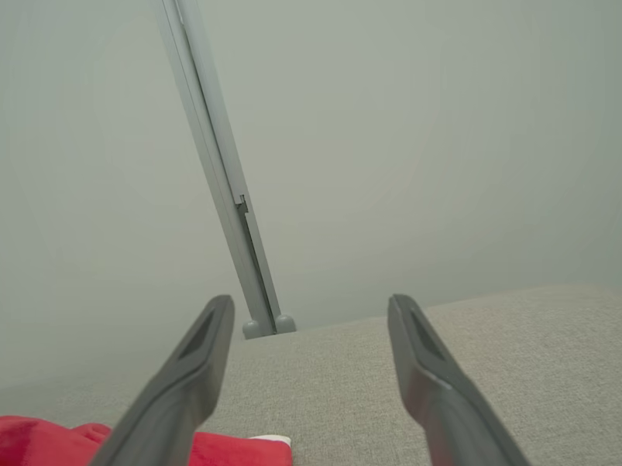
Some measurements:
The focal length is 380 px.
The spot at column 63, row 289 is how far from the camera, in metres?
0.773
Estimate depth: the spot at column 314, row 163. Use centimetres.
70.8
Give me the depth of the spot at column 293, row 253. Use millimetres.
749
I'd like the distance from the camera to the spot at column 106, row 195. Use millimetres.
728
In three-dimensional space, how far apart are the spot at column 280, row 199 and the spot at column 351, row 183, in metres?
0.134
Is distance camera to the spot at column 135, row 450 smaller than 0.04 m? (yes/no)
no
